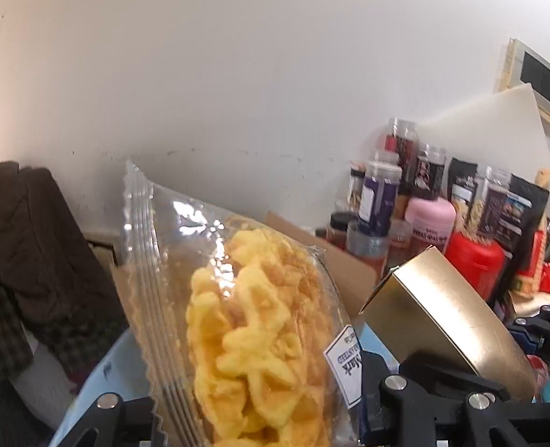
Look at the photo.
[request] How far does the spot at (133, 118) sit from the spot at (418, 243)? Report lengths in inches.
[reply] 30.6 in
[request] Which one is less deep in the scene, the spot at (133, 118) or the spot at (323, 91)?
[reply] the spot at (323, 91)
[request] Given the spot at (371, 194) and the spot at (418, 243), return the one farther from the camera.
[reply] the spot at (418, 243)
